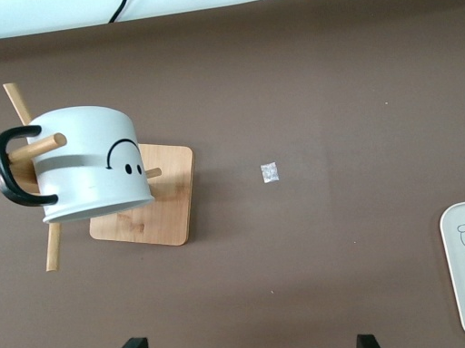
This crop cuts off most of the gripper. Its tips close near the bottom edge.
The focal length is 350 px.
planar TCP move to the wooden block at column 162, row 221 (inches; use signs: + is right and up):
-7, 0
the cup forward offset from the jaw tips along the tool axis (inches):
5
the wooden block at column 162, row 221 approach-axis distance ahead of gripper (inches):
16
the small pale scrap approach-axis distance ahead of gripper (inches):
16
horizontal and vertical TCP correction for the cup (inches; positive means right and up):
-6, 3
